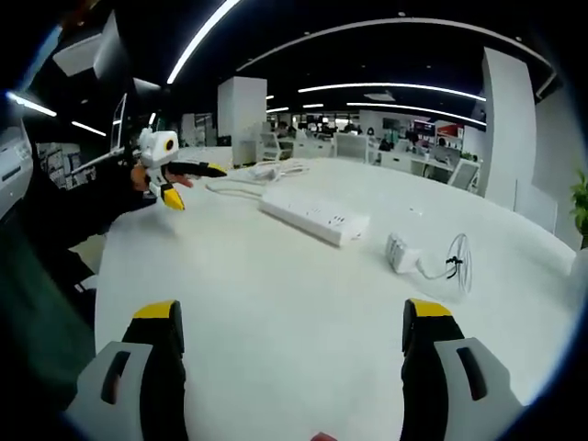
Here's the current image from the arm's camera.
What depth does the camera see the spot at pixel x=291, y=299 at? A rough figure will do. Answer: 190 mm
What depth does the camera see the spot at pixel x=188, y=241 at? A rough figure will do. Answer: 287 mm
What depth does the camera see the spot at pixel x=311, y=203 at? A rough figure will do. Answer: 349 mm
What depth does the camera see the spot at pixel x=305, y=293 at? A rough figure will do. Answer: 198 mm
